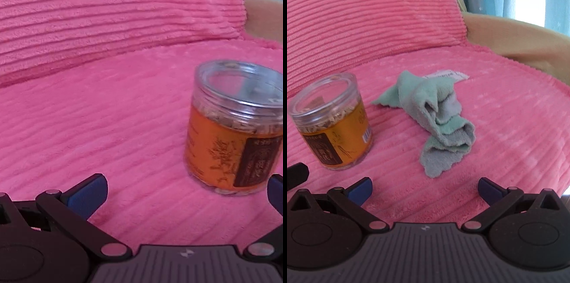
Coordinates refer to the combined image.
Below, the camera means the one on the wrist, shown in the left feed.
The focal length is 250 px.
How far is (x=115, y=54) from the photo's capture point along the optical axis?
0.482 m

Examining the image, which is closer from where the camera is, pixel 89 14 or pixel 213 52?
pixel 89 14

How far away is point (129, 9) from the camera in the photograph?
44.6 centimetres

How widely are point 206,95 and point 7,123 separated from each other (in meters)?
0.250

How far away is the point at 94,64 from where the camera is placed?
0.446 meters

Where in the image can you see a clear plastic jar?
(239,130)

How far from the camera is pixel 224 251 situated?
6.2 centimetres

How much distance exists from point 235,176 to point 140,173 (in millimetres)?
82

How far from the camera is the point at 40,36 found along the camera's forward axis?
14.73 inches

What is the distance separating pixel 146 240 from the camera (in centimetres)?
16.8

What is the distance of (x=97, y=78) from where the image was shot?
0.397 m

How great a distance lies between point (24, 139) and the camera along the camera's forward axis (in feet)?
0.877

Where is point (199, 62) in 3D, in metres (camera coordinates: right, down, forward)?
(0.108, -0.151, 0.464)

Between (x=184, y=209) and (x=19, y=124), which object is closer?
(x=184, y=209)

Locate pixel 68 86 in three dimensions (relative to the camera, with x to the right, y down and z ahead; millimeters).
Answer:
(-115, -81, 375)

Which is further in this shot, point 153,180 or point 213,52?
point 213,52

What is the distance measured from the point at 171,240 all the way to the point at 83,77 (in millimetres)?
313

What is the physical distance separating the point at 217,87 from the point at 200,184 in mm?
83
